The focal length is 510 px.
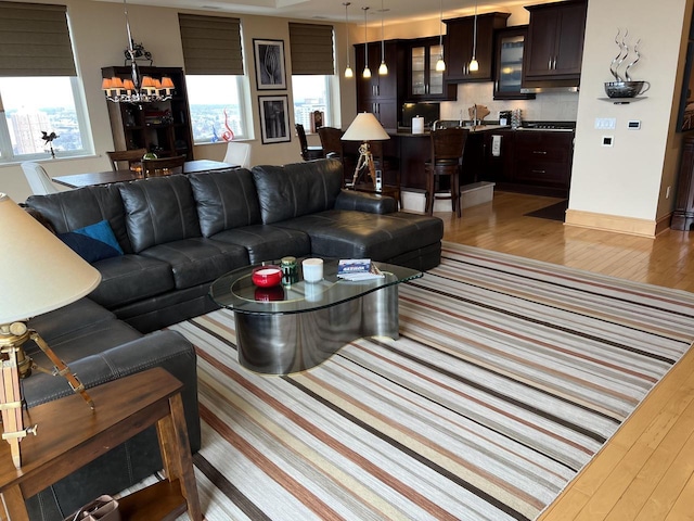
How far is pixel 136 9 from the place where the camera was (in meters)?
6.75

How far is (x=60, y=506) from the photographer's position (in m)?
1.73

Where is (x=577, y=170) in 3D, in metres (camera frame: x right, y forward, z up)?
(2.51, 5.54, 0.97)

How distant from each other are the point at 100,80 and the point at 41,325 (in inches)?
203

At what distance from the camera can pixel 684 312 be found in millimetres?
3477

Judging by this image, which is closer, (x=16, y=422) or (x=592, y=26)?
(x=16, y=422)

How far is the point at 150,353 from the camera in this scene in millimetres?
1930

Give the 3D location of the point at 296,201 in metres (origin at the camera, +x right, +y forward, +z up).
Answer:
(-0.45, 4.50, 0.52)

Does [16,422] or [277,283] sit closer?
[16,422]

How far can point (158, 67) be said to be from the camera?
677 cm

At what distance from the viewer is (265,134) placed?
847cm

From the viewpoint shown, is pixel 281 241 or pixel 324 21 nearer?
pixel 281 241

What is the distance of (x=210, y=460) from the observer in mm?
2148

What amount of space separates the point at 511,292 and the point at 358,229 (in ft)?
4.14

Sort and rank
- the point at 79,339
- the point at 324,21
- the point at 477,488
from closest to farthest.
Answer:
1. the point at 477,488
2. the point at 79,339
3. the point at 324,21

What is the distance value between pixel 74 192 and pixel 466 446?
120 inches

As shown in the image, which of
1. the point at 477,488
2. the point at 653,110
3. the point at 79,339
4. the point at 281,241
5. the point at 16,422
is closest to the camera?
the point at 16,422

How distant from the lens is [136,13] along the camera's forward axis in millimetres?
6770

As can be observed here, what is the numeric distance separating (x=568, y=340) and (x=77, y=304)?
112 inches

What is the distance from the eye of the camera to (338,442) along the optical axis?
2244 mm

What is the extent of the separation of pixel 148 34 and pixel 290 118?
261 centimetres

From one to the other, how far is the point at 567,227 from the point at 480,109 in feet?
11.4

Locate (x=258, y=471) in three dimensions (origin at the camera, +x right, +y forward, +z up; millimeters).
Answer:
(-361, 2078, -861)
